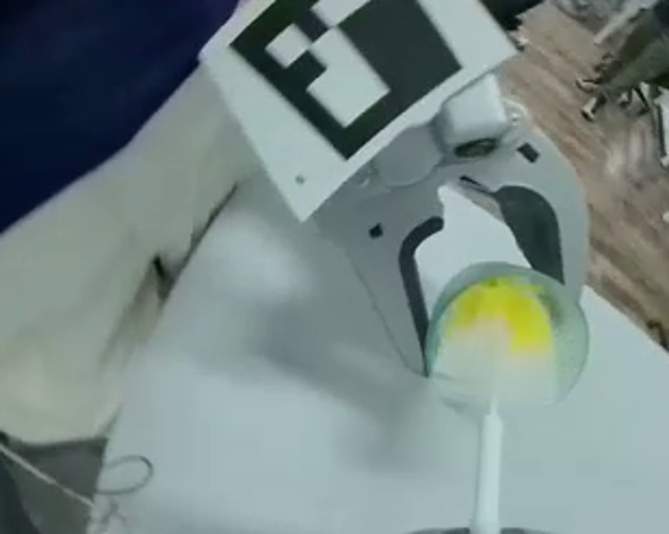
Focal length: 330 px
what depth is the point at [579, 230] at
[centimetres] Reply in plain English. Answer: Depth: 13.6 cm.
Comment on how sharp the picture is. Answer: Somewhat blurry and soft
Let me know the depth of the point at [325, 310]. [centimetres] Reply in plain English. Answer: The point at [325, 310] sits about 30.5 cm away.
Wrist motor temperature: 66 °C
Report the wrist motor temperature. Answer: 66 °C
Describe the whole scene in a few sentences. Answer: A pale, rounded translucent object with a yellow patch and a white stem-like part sits over a white surface, next to a grey gripper-like device. A white panel with a black-and-white square marker is mounted on the device. Cream and dark blue fabric is on the left, and a wood-look floor shows at the upper right.
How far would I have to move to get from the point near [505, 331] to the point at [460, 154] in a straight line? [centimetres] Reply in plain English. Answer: Around 8.2 cm.
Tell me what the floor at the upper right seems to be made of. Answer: It seems to be made of brown wood or a wood-look material.
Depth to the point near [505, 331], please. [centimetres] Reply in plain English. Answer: Depth: 13.7 cm.
